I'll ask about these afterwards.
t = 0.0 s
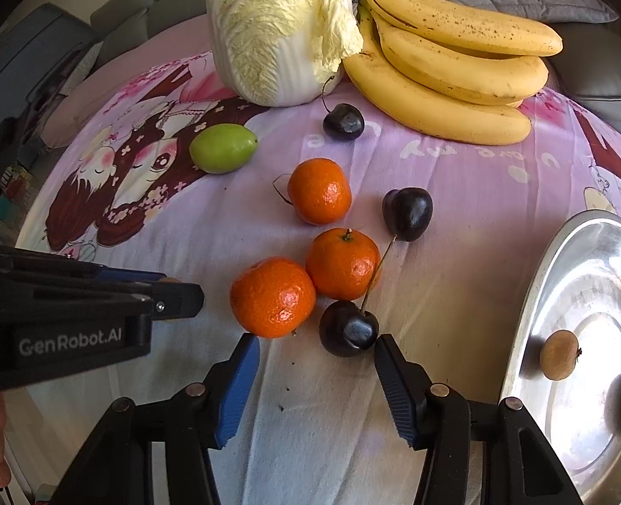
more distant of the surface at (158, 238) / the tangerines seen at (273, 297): The surface at (158, 238).
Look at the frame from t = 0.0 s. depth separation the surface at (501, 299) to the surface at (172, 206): 7 cm.
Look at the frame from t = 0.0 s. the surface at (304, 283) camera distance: 11 cm.
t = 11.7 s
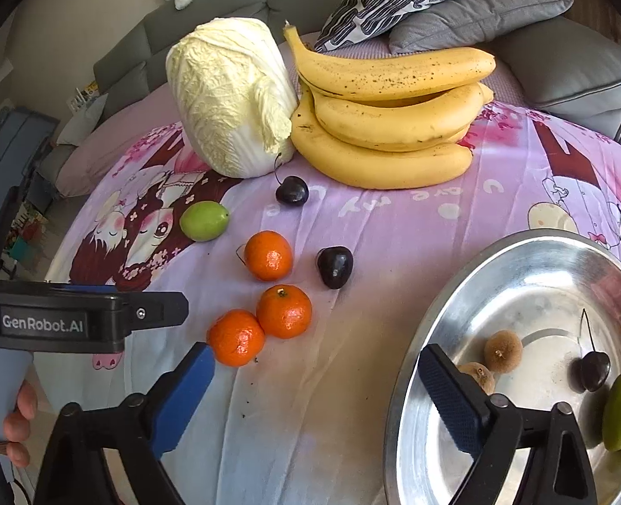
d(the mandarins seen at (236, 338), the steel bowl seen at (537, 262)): 20 cm.
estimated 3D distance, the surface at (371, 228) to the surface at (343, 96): 11 cm.
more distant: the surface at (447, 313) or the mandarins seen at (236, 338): The mandarins seen at (236, 338).
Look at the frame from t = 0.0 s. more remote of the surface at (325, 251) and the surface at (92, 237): The surface at (92, 237).
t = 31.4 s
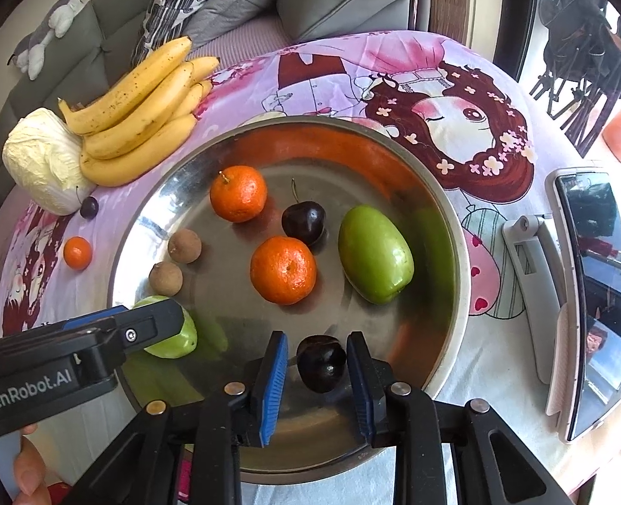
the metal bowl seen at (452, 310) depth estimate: 11 cm.
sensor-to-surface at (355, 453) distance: 9 cm.
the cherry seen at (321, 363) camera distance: 11 cm.
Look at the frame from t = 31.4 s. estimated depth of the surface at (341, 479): 10 cm.
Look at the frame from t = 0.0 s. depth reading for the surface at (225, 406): 7 cm.
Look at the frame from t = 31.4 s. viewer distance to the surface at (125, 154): 23 cm.
